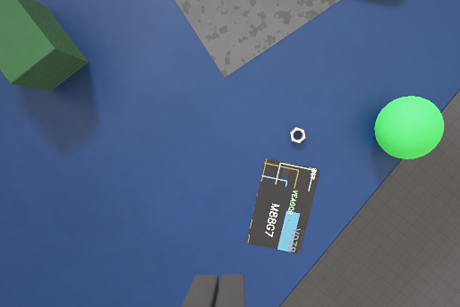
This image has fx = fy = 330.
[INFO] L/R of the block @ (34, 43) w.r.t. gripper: left
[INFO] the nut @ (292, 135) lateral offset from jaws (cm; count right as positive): 5
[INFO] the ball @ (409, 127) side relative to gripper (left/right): right
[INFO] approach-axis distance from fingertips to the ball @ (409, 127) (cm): 17
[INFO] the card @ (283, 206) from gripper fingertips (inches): 9
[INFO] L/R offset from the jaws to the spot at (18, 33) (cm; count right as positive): -16
